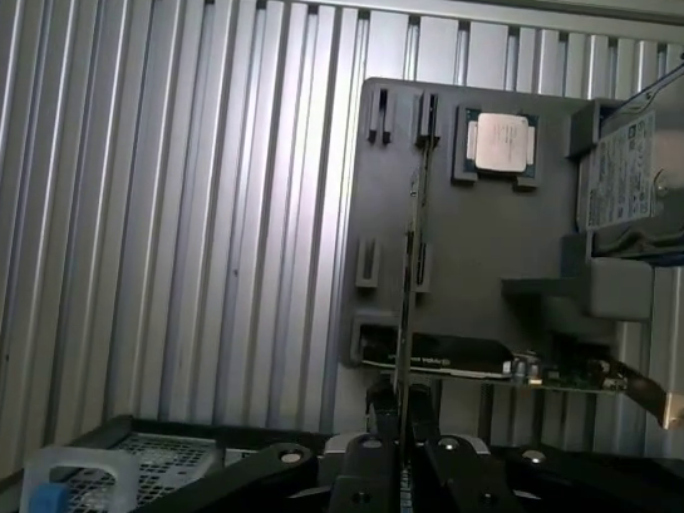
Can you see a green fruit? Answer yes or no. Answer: No
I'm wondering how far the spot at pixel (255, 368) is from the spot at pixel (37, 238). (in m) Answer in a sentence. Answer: I get 0.188 meters.
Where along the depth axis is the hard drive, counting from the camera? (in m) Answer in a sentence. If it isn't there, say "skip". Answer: That's 0.265 meters.
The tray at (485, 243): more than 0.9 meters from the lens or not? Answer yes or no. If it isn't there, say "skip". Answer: No
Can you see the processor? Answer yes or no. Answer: Yes
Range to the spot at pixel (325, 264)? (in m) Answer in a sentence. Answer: The depth is 0.370 meters.
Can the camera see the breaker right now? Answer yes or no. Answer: No
